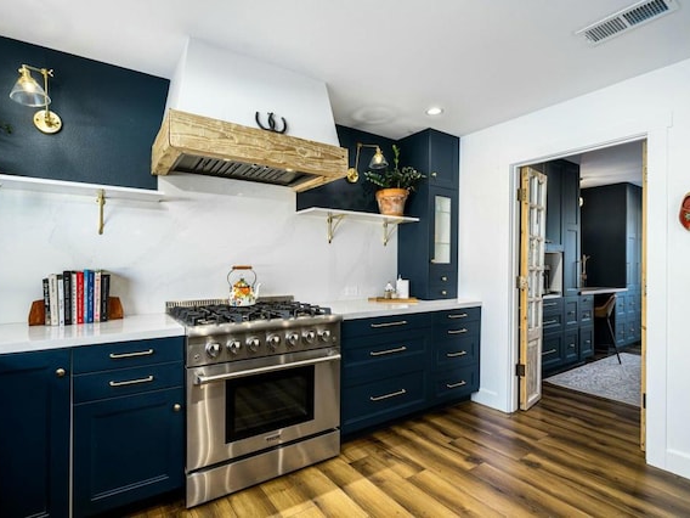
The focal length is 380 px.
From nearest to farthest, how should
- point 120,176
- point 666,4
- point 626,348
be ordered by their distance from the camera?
point 666,4 → point 120,176 → point 626,348

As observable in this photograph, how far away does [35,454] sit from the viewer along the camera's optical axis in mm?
1650

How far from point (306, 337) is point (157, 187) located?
1.42m

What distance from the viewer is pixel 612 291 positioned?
18.1 feet

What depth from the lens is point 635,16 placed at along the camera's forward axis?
1948 mm

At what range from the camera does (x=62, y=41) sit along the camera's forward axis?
83.9 inches

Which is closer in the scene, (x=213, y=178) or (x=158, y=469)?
(x=158, y=469)

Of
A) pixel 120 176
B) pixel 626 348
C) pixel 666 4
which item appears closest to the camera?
pixel 666 4

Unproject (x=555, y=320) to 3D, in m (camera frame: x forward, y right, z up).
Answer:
(4.60, 2.50, -0.73)

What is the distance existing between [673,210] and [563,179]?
2608 millimetres

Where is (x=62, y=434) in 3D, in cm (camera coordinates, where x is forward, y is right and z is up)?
(170, -129, -80)

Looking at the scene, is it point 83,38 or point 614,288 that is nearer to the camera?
point 83,38

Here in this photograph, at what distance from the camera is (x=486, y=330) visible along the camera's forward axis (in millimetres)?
3508

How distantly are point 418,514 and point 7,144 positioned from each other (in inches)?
118

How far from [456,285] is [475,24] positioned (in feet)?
7.63

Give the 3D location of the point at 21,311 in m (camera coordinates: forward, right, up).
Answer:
(2.10, -1.84, -0.30)

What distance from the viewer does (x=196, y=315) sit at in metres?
2.18

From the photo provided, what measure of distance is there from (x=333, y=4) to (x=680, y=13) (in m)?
1.72

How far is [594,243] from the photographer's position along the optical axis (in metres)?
6.52

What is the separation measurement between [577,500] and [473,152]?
2.80 meters

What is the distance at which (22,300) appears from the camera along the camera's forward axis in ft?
6.91

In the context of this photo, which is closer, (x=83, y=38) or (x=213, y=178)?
(x=83, y=38)

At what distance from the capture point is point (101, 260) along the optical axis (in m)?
2.34
